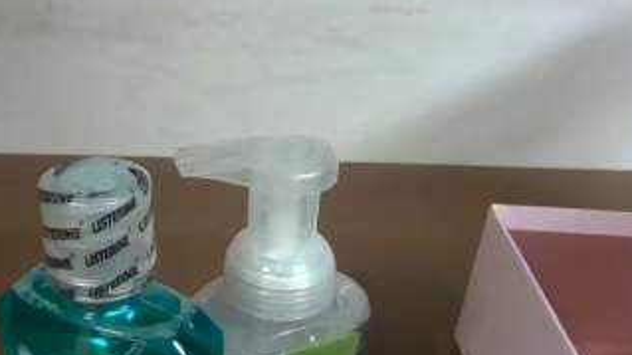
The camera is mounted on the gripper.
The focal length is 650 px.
[request] Estimate the distance between the camera and the spot at pixel (355,161). [centimetres] A rough figure will do.
[reply] about 64 centimeters
[request] If you measured from the camera, would the spot at pixel (268,312) or the spot at pixel (577,346) be closer?
[reply] the spot at pixel (268,312)
[request] Is the spot at pixel (627,118) located more distant from the camera compared to the spot at pixel (593,306)?
[reply] yep
[request] Report the depth value at the spot at pixel (226,125). [centimetres] A rough figure will do.
[reply] about 61 centimeters
[request] i need the depth for the spot at pixel (607,201)
[centimetres] A rough figure will do.
[reply] about 61 centimeters
[request] How far is the spot at pixel (627,118) located from the spot at pixel (268,312)? [centimetres] A rough figure will do.
[reply] about 54 centimeters
